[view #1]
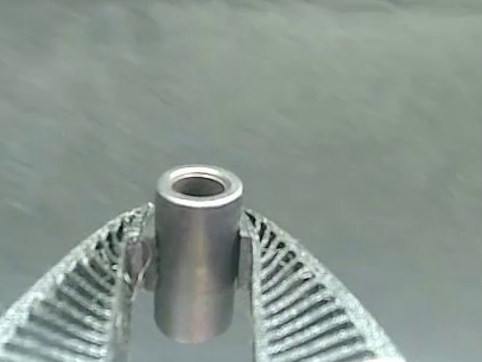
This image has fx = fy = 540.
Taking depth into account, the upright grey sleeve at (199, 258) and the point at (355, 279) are 12 cm apart.
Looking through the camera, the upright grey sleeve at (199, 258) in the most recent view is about 12 cm away.
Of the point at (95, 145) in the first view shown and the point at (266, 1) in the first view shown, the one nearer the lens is the point at (95, 145) in the first view shown.
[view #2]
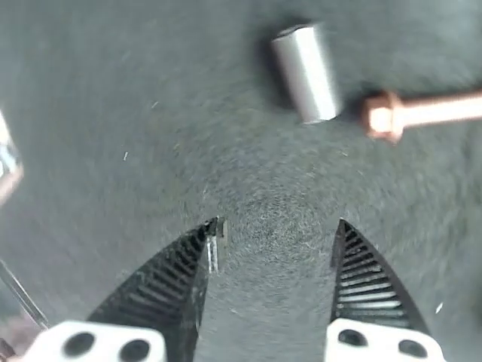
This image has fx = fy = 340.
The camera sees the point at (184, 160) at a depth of 17 cm.
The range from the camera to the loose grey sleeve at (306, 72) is 13 cm.
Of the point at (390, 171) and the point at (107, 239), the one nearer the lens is the point at (390, 171).
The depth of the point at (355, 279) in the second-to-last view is 22 cm.
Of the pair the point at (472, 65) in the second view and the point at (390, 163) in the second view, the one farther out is the point at (390, 163) in the second view.
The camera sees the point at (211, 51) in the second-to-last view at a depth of 23 cm.
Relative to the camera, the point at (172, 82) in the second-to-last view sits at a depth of 22 cm.
